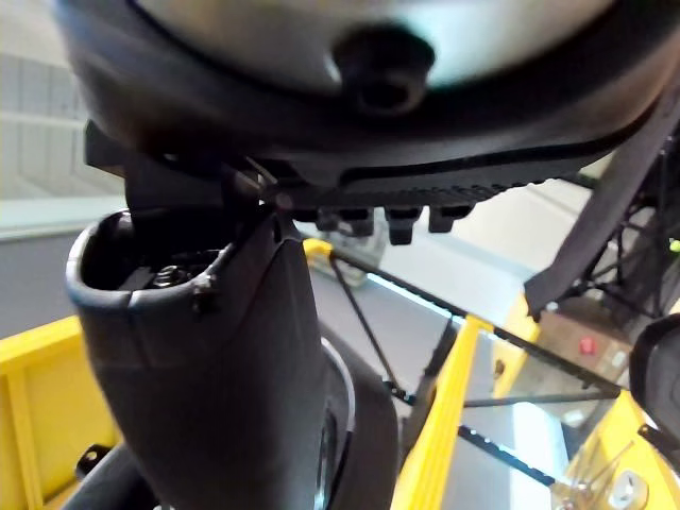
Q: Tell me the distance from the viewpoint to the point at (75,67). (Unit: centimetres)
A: Estimated at 5.5 centimetres.
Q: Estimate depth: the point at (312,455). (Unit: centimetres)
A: 9.0 centimetres from the camera.
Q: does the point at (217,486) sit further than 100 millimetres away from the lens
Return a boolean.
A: false
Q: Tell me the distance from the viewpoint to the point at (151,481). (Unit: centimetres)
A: Its depth is about 7.2 centimetres.
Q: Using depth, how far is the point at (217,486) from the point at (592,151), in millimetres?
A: Straight line: 111 millimetres.
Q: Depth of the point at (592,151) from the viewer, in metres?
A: The point at (592,151) sits about 0.068 metres away.
